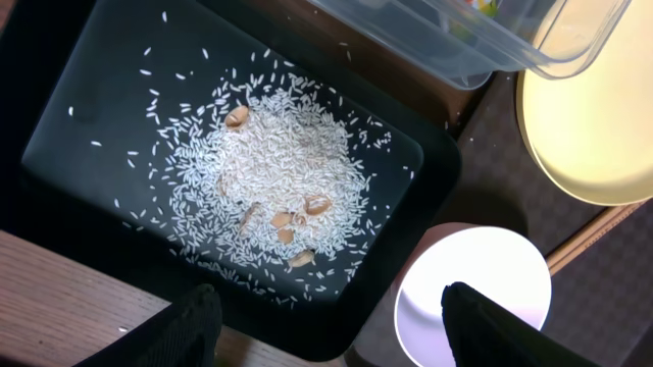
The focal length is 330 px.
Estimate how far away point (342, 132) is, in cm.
24.4
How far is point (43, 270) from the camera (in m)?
0.240
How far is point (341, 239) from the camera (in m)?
0.261
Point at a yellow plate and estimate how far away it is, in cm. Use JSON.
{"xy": [584, 112], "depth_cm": 26.6}
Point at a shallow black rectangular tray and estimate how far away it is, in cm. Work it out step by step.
Position in the image: (59, 214)
Endpoints: (150, 291), (266, 20)
Apparent size = sqrt((266 - 150)^2 + (291 - 20)^2) = 295 px
Real size ≈ 18.7 cm
Distance = focal length * real size / apparent size = 330 * 18.7 / 295 = 20.9 cm
